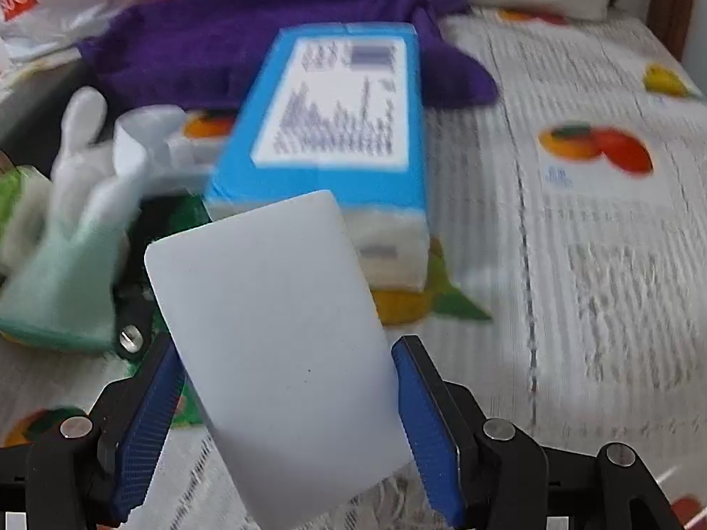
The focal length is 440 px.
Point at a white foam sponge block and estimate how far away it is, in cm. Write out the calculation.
Pixel: (280, 352)
Opposite edges: (197, 395), (381, 325)
Apparent size = √((381 − 197)² + (395 − 325)²) = 197 px
Real size ≈ 4.9 cm
Depth = focal length × real size ÷ apparent size = 440 × 4.9 ÷ 197 = 10.9 cm
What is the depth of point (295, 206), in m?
0.11
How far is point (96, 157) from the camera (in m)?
0.20
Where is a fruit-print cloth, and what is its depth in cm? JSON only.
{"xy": [634, 282], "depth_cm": 16.5}
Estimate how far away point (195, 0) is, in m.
0.45
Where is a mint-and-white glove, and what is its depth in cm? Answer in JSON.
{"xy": [81, 260], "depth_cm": 17.8}
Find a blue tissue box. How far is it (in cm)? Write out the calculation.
Pixel: (336, 118)
Opposite edges: (217, 161), (424, 158)
Apparent size = √((424 − 217)² + (161 − 158)²) = 207 px
Real size ≈ 8.7 cm
Depth = focal length × real size ÷ apparent size = 440 × 8.7 ÷ 207 = 18.5 cm
